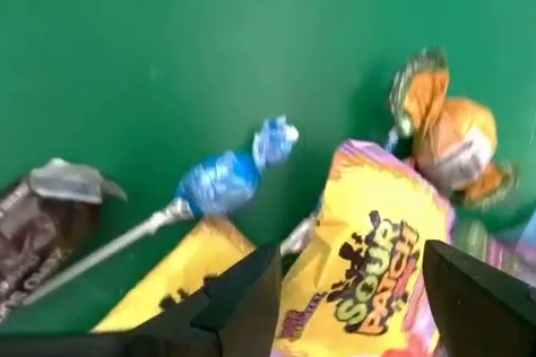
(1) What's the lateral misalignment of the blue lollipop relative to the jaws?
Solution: 1.6 inches to the left
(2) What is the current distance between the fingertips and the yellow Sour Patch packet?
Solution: 0.3 inches
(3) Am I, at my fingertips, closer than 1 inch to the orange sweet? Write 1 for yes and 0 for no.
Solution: 0
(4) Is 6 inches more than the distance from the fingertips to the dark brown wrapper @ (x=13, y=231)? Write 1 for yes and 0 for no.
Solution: 1
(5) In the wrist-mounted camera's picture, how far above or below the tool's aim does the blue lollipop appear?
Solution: 0.9 inches up
